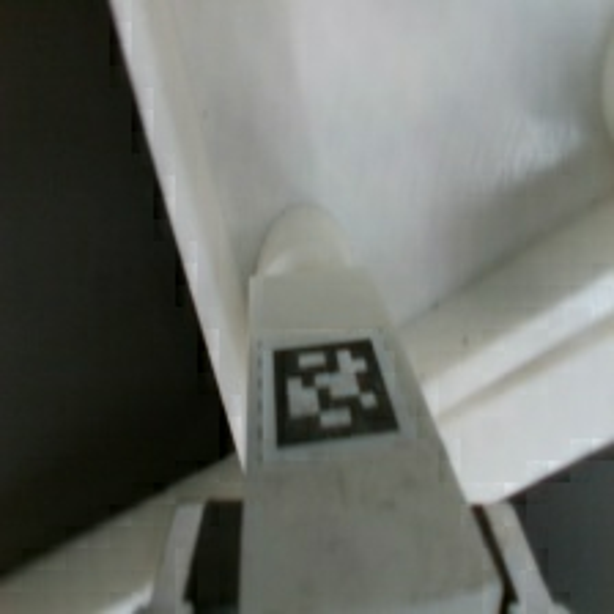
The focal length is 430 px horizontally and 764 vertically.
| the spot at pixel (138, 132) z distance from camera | 13.5 centimeters |
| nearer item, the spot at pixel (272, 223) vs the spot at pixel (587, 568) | the spot at pixel (272, 223) |
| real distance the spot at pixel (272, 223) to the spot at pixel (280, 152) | 1.3 centimeters |
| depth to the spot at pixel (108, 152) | 13.6 centimeters |
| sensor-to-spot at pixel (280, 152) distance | 13.7 centimeters |
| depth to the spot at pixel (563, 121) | 13.8 centimeters |
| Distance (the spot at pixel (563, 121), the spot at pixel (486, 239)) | 3.1 centimeters |
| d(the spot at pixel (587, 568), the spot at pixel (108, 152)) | 20.1 centimeters |
